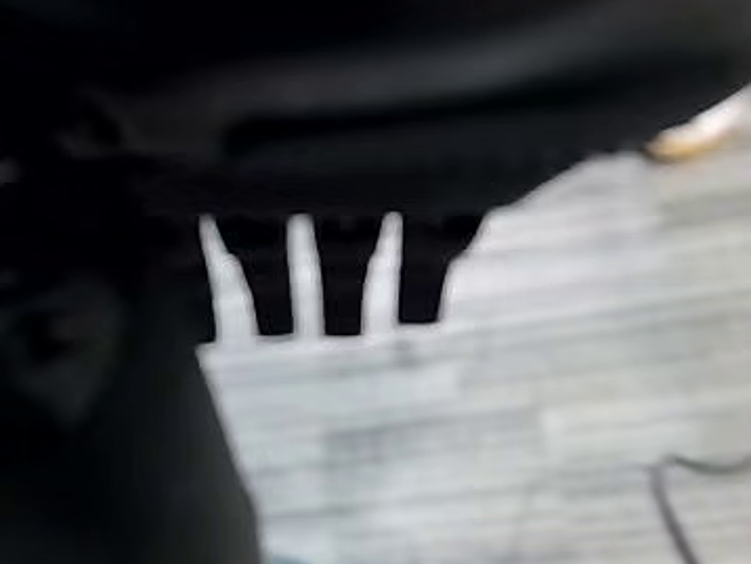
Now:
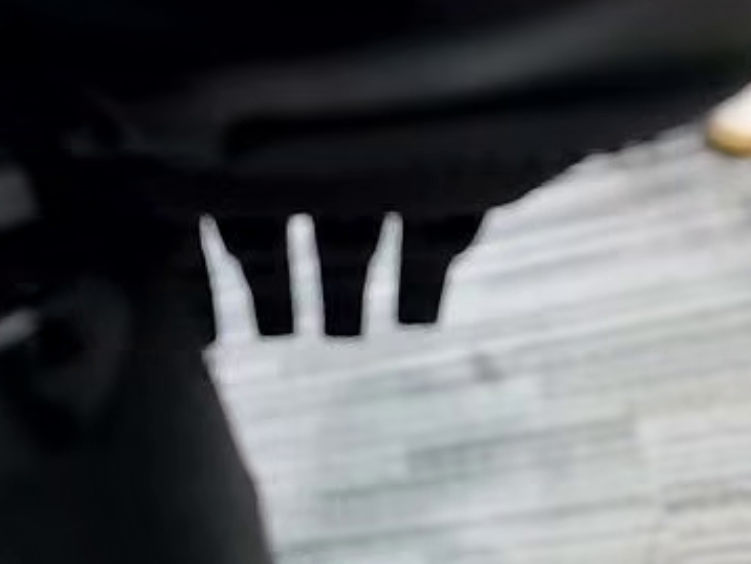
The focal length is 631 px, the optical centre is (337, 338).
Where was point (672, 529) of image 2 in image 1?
[563, 514]
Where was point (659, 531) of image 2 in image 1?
[552, 516]
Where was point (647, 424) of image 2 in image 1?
[550, 415]
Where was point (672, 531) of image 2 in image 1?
[566, 518]
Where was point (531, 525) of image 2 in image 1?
[437, 508]
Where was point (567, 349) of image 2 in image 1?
[484, 338]
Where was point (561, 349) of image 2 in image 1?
[478, 338]
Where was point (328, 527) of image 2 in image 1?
hidden
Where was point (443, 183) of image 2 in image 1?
on the gripper
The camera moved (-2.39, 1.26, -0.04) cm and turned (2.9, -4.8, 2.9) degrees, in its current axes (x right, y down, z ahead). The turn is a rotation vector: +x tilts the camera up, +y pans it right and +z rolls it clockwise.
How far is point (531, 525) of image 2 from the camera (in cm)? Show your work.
Match in image 1: (437, 508)
Lens distortion: small
Without the rotation = (437, 508) rotated by (-2.9, 4.8, -2.9) degrees = (504, 539)
Shift in x = 504 - 531 = -27 px
Pixels from centre = 504 - 337 = 167 px
Depth = (focal length * move right - pixels from centre * move ahead) / shift = (631 * (-2.39) - 167 * (-0.04)) / (-27) = (-1508.09 - (-6.68)) / (-27) = -1501.41 / (-27) = 55.6 cm
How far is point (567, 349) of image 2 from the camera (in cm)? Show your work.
Match in image 1: (484, 338)
Lens distortion: small
Without the rotation = (484, 338) rotated by (-2.9, 4.8, -2.9) degrees = (542, 361)
Shift in x = 542 - 567 = -25 px
Pixels from centre = 542 - 337 = 205 px
Depth = (focal length * move right - pixels from centre * move ahead) / shift = (631 * (-2.39) - 205 * (-0.04)) / (-25) = (-1508.09 - (-8.2)) / (-25) = -1499.89 / (-25) = 60.0 cm
